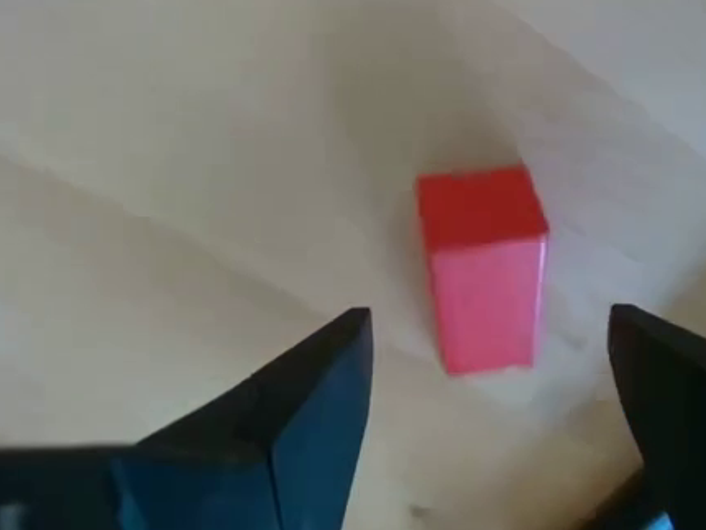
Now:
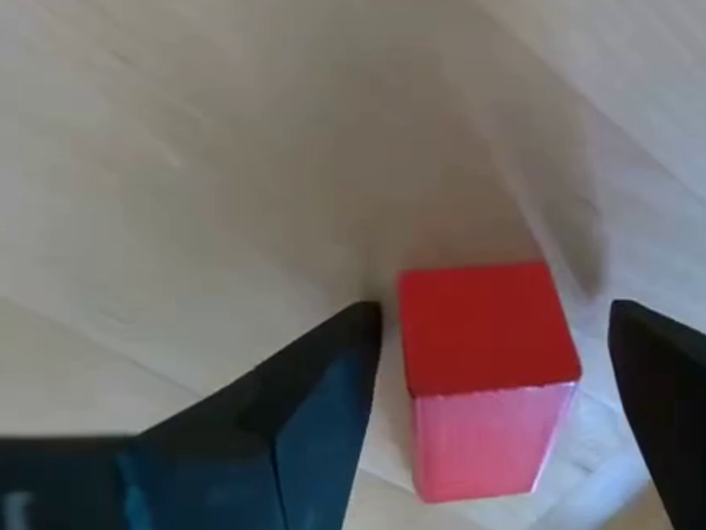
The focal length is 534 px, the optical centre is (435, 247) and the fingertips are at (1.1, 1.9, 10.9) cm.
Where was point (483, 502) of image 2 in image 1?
[493, 374]
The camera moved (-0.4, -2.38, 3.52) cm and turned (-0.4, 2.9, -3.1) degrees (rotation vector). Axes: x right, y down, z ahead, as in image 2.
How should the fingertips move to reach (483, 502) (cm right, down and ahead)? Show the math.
Match in image 1: (493, 374)
Lens distortion: small
With the camera's turn undone = (493, 374) rotated by (0.4, -2.9, 3.1) degrees = (459, 372)
Shift in y = 372 - 502 = -130 px
Pixels from centre = 372 - 247 = 125 px
Depth = (focal length × move down - pixels from centre × move ahead) / shift = (534 × (-2.38) - 125 × 3.52) / (-130) = (-1270.92 - 440) / (-130) = -1710.92 / (-130) = 13.2 cm
Right of the camera = (x - centre x) × depth / focal length = (483 - 435) × 13.2 / 534 = 1.2 cm
Down from the camera = (y - centre y) × depth / focal length = (502 - 247) × 13.2 / 534 = 6.3 cm
From the fingertips = (right, down, depth) - fingertips = (1.2, 6.3, 13.2) - (1.1, 1.9, 10.9) = (0.1, 4.4, 2.3) cm
Would closing now pinch that exact spot? no
